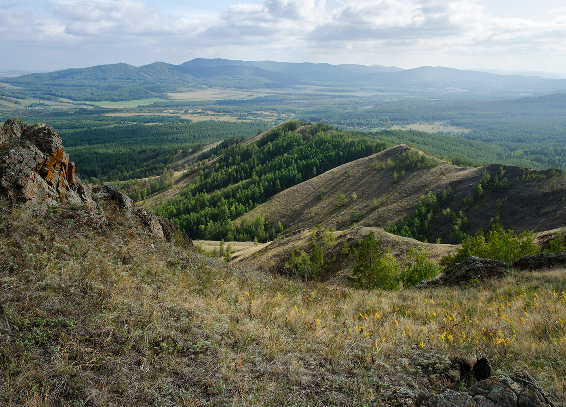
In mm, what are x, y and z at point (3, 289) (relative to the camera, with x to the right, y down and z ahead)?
(-5616, 1722, 5676)

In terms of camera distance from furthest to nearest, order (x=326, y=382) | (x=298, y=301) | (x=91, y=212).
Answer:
(x=91, y=212), (x=298, y=301), (x=326, y=382)

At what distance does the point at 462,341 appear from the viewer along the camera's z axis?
612 cm

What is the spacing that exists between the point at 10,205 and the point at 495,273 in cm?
2172

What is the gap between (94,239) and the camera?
9.30m

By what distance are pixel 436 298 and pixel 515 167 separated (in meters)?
79.9

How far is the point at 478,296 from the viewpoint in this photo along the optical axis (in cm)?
1134

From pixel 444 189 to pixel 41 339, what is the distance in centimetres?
8402

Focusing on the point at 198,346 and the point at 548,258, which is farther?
the point at 548,258

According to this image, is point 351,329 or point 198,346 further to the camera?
point 351,329

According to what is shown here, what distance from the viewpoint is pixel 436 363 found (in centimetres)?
551

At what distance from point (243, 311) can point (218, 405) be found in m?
3.04

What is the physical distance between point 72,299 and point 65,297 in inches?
5.9

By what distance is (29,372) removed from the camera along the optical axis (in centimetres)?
396

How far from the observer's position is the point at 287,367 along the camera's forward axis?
5191 millimetres

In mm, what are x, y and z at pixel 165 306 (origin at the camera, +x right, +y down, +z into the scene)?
(-2647, 2323, 6391)

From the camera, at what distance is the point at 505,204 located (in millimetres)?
62906

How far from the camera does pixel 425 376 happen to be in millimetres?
5180

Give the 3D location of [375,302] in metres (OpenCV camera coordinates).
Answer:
(3.42, 3.65, 10.42)

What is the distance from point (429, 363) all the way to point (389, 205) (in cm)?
7867

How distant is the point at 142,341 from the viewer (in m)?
5.10

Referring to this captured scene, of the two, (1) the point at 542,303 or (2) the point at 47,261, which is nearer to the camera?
(2) the point at 47,261

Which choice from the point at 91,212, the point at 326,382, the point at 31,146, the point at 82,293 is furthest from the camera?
the point at 31,146
